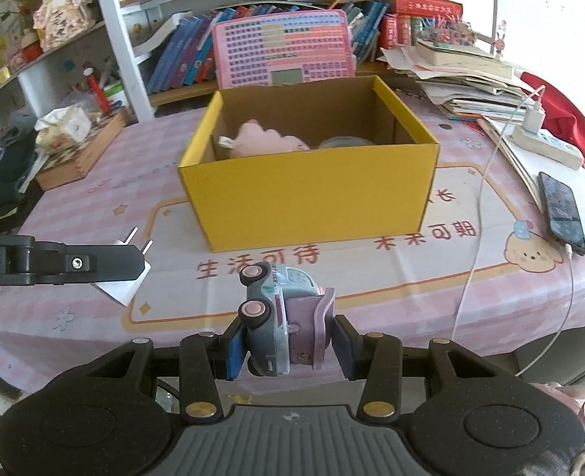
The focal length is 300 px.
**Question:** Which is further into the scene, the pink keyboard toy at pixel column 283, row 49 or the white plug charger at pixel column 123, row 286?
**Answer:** I'd go with the pink keyboard toy.

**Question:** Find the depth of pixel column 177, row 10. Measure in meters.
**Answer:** I'd say 0.679 m.

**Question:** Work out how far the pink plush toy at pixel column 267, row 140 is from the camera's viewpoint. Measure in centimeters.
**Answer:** Looks like 37.3 cm.

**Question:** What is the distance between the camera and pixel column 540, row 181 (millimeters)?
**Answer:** It's about 360 mm away.

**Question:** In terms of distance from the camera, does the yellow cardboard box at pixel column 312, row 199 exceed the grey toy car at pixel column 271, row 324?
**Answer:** yes

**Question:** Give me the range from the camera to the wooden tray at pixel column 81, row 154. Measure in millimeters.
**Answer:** Looks like 507 mm.

